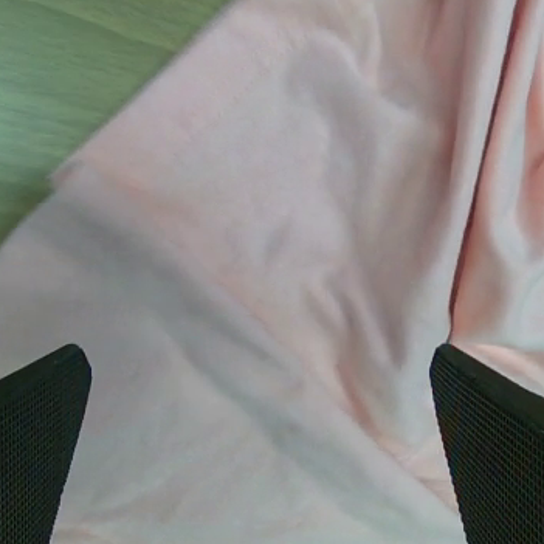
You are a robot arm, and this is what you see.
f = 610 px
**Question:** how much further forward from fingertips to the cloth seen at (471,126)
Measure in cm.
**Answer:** 13.5 centimetres

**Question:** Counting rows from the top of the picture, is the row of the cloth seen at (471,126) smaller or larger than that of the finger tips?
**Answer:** smaller

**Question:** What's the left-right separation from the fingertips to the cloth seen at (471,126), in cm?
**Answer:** right 8.7 centimetres

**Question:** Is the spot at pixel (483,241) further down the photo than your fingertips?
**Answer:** no

